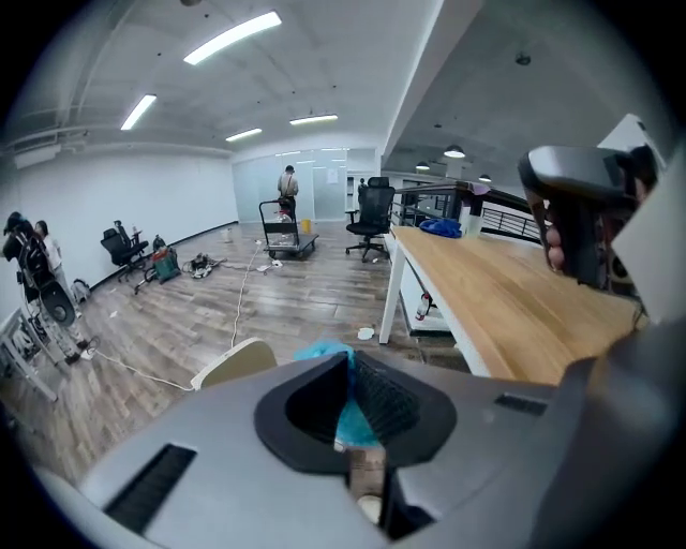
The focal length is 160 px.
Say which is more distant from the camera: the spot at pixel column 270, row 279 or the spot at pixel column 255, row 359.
spot at pixel column 270, row 279

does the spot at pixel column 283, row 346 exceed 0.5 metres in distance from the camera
Yes

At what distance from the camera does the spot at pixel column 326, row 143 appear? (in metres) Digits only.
4.29

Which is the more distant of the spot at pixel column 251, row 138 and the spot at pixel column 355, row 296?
spot at pixel column 251, row 138

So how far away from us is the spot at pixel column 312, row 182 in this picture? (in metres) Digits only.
4.88

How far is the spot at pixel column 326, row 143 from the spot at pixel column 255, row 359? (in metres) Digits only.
5.91

